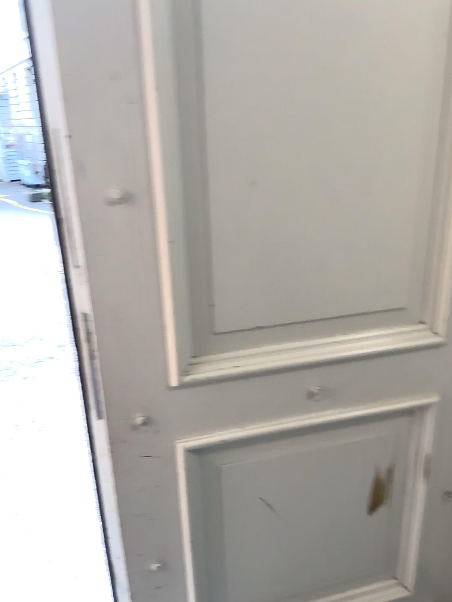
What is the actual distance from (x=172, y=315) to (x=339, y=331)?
345mm

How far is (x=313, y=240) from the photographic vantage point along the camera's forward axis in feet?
2.97

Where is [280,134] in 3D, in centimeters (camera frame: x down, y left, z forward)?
(-27, -9, 83)

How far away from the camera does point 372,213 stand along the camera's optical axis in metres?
0.92

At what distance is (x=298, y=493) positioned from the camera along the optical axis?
109 cm

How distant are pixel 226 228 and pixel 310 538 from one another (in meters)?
0.76

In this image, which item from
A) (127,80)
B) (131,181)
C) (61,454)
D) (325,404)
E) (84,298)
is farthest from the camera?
(61,454)

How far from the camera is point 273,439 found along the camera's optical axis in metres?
1.03

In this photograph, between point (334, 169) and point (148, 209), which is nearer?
point (148, 209)

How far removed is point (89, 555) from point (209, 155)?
5.75 feet

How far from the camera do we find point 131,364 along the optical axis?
0.88 metres

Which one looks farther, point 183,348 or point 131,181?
point 183,348

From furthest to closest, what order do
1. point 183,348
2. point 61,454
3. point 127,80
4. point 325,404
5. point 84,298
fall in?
point 61,454 > point 325,404 > point 183,348 > point 84,298 > point 127,80

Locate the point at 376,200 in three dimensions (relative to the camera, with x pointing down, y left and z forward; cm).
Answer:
(-17, -28, 91)

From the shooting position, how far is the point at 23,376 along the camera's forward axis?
11.5 feet

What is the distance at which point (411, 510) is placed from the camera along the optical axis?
3.89 feet

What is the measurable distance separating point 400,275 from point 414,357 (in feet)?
0.62

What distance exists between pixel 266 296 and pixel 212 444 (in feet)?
1.03

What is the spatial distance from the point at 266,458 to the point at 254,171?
584 mm

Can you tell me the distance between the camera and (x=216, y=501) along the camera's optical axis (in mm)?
1050

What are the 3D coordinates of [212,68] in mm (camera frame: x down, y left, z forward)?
(-348, 20, 769)

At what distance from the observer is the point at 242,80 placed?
786mm

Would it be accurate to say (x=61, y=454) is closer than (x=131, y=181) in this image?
No
